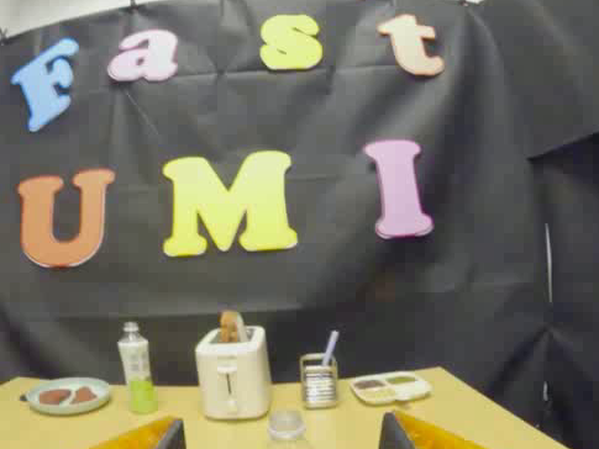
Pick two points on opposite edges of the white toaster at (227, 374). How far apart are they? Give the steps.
Real size ~ 12.0 cm
Opposite edges: (199, 378), (268, 369)
Apparent size = sqrt((268 - 199)**2 + (378 - 369)**2) = 70 px
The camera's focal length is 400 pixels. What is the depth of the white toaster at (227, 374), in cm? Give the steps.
Distance = focal length * real size / apparent size = 400 * 12.0 / 70 = 68.6 cm
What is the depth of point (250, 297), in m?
0.932
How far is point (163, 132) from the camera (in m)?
0.954
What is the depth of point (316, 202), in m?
0.957
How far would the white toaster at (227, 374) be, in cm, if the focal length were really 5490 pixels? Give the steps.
Distance = focal length * real size / apparent size = 5490 * 12.0 / 70 = 941.1 cm
